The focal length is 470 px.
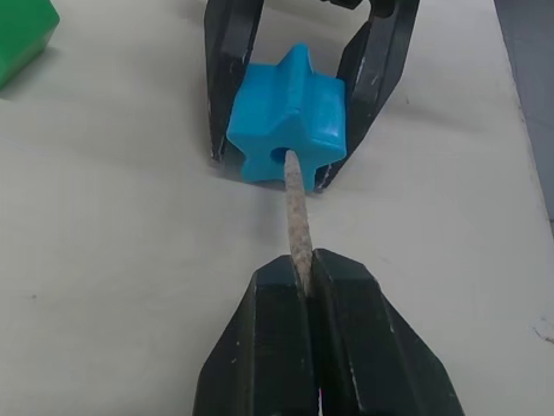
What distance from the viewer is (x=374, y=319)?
0.225 ft

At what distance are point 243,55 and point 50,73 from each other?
70 mm

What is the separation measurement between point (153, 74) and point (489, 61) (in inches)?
6.30

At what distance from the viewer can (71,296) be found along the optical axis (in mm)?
115

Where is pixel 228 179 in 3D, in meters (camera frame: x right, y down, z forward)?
(-0.015, -0.009, 0.146)

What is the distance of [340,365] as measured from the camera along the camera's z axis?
0.062 m

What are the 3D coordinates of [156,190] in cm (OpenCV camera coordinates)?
(-3.6, -0.5, 13.9)

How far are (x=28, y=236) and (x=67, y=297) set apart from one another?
21 mm

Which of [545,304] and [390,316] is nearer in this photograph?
[390,316]

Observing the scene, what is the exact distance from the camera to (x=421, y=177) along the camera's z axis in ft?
0.551

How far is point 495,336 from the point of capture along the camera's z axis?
0.134 meters

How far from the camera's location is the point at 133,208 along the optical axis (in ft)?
0.439

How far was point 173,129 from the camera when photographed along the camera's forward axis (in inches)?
6.05

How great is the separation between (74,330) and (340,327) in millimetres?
74

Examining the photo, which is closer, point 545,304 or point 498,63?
point 545,304

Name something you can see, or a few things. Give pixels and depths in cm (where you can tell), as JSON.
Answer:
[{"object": "blue star block", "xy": [285, 118], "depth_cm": 12.1}, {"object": "lace", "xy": [298, 216]}]

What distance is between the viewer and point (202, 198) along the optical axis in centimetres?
14.1
